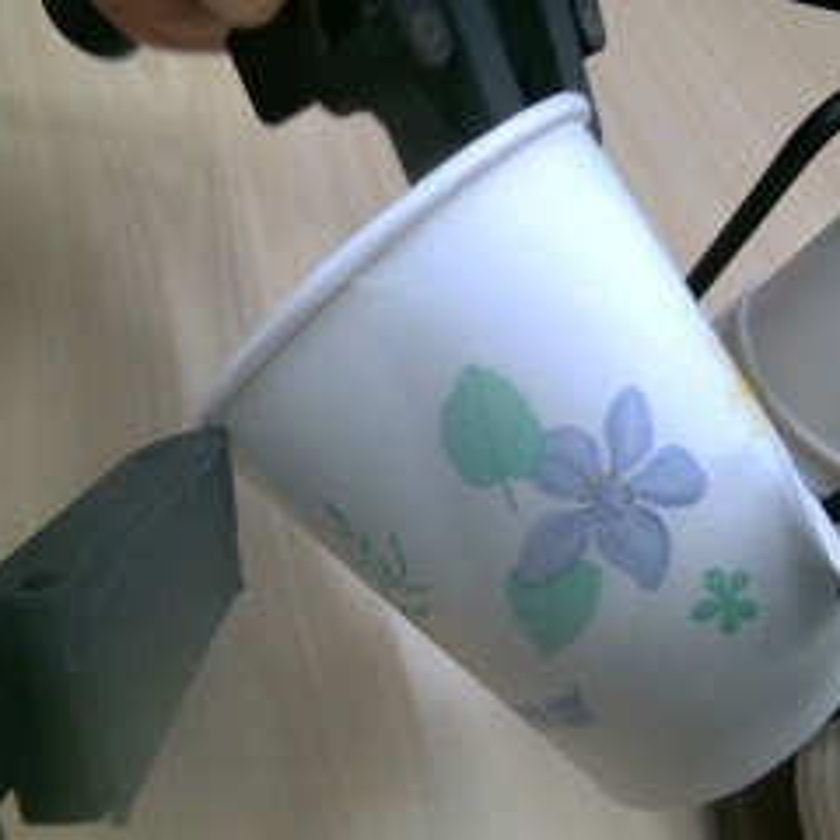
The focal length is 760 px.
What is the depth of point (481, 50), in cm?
10.8
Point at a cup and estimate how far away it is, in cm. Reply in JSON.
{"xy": [484, 404], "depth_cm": 9.1}
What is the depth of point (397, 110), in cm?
10.6
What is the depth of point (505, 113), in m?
0.11
